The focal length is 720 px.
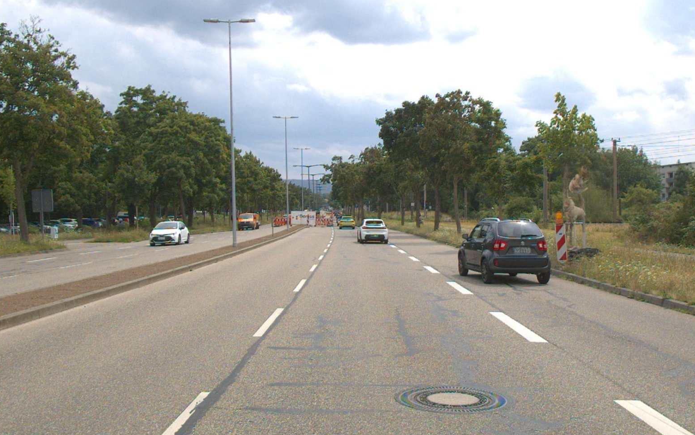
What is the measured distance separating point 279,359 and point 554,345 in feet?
11.6

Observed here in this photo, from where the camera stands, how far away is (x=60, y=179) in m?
68.1

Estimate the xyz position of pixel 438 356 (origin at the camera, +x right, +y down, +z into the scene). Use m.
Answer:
(1.06, 1.54, 8.39)

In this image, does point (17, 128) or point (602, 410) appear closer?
point (602, 410)

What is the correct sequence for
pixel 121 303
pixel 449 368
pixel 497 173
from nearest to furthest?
pixel 449 368 → pixel 121 303 → pixel 497 173

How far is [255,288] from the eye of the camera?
16336 millimetres

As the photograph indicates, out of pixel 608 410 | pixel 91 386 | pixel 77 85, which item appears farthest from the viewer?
pixel 77 85

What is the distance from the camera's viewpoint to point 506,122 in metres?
36.5

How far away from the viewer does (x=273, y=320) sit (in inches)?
442

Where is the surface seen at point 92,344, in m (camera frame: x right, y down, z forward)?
(-3.18, 1.51, 9.21)

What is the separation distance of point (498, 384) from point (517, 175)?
92.9 ft

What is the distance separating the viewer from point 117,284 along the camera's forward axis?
52.2 ft

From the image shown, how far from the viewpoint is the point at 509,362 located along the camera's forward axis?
8.00m

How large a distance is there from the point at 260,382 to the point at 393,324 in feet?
13.2

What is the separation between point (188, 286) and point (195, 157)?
184 feet

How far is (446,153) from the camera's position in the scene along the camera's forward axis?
161 ft

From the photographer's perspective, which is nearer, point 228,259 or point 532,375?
point 532,375

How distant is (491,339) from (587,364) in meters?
1.69

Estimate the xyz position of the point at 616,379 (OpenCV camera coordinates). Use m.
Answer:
(2.73, 1.57, 7.23)

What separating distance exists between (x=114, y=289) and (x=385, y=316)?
5959 mm

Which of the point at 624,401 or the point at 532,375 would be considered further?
the point at 532,375

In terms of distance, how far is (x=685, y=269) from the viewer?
53.6ft

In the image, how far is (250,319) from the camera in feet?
37.3
